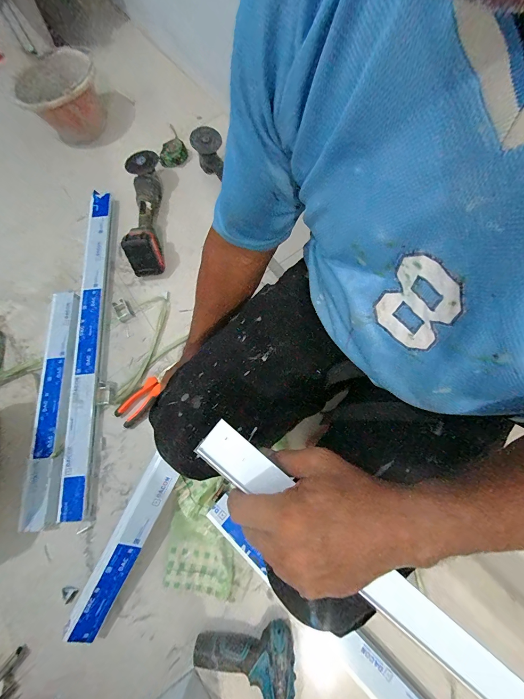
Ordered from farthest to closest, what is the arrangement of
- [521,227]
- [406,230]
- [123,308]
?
[123,308], [406,230], [521,227]

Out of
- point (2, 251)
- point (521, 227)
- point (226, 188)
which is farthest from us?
point (2, 251)

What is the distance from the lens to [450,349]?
0.241 meters

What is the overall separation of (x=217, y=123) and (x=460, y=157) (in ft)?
3.723

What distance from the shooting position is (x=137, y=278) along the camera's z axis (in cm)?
88.3

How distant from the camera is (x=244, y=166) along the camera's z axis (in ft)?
1.036

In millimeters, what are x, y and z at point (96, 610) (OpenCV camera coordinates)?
(-328, 517, 606)

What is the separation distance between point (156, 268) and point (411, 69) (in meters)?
0.820

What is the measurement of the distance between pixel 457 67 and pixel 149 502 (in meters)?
0.740

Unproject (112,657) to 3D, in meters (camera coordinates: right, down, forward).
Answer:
(-0.303, 0.623, 0.618)

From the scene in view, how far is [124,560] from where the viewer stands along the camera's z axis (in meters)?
0.622

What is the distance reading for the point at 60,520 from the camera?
26.71 inches

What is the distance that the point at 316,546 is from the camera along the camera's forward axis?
0.717 ft

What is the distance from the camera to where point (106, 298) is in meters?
0.873

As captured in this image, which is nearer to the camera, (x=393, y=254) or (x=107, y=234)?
(x=393, y=254)

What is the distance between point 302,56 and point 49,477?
2.828ft

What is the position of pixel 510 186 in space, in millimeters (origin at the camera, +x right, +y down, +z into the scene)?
(120, -79, 148)

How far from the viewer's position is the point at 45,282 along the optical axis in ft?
3.568

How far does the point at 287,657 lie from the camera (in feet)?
1.869

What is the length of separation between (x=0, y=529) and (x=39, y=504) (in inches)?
4.83

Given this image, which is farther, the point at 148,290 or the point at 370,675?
the point at 148,290

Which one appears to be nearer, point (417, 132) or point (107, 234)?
point (417, 132)

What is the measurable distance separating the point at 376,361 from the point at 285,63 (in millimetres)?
251
